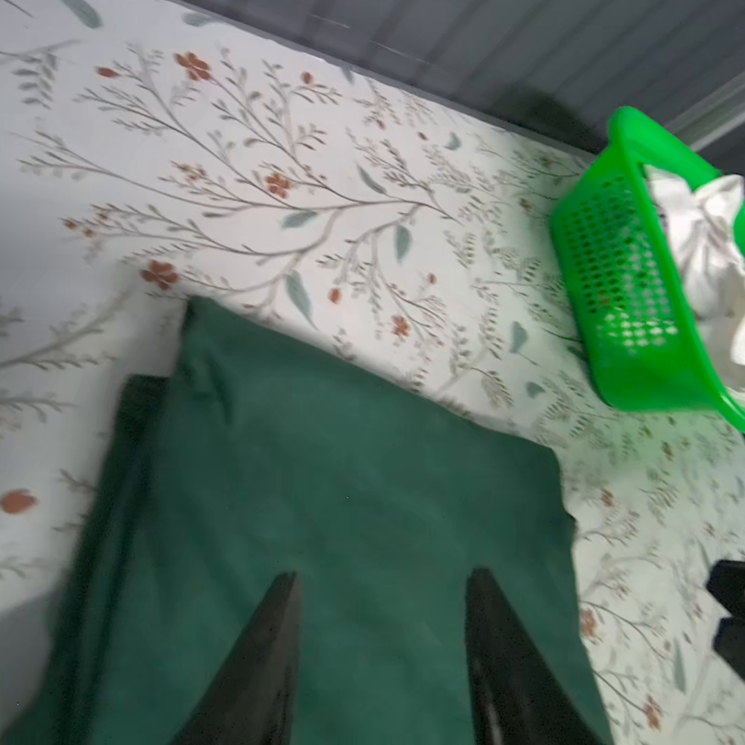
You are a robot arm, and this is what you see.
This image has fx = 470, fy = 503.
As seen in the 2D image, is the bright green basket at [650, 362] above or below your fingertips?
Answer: The bright green basket at [650, 362] appears above the fingertips in the 2D image.
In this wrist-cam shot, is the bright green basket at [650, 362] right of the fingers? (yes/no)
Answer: yes
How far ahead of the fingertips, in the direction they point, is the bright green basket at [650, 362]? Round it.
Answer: 24cm from the fingertips.
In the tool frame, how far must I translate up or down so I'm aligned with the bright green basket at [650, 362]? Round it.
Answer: Move the gripper 9cm down.
